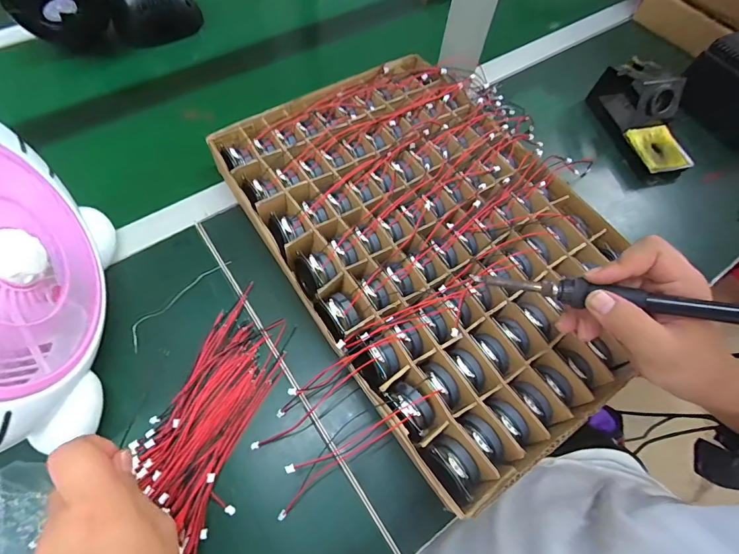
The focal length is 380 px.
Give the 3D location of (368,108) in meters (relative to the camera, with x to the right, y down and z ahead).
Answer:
(-0.001, -0.210, 0.477)

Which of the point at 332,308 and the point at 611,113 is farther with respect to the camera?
the point at 611,113

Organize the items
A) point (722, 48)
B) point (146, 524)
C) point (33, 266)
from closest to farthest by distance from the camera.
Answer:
point (146, 524) → point (33, 266) → point (722, 48)

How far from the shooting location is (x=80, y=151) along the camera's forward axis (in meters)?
0.489

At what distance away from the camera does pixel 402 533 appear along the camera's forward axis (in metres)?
0.325

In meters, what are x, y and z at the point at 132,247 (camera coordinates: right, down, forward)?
(-0.265, -0.033, 0.429)

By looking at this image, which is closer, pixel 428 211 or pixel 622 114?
pixel 428 211

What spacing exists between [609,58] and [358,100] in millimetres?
632

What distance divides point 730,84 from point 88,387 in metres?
0.894

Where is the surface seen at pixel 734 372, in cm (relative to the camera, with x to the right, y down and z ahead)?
(25.0, 6.6, 26.3)

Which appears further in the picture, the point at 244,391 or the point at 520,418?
the point at 244,391

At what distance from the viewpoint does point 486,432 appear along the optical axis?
1.062ft

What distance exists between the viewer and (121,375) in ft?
1.197

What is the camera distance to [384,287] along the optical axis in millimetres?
378

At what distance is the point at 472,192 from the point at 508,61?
0.700m

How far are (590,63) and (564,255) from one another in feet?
2.135

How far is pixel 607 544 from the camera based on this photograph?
0.268m

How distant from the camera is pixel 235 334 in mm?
389

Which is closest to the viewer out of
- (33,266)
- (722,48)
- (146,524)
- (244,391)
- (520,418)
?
(146,524)

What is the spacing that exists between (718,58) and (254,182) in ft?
2.299

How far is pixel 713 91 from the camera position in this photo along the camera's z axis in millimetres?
588

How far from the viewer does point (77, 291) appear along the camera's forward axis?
0.352 metres

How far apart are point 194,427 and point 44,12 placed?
24.67 inches
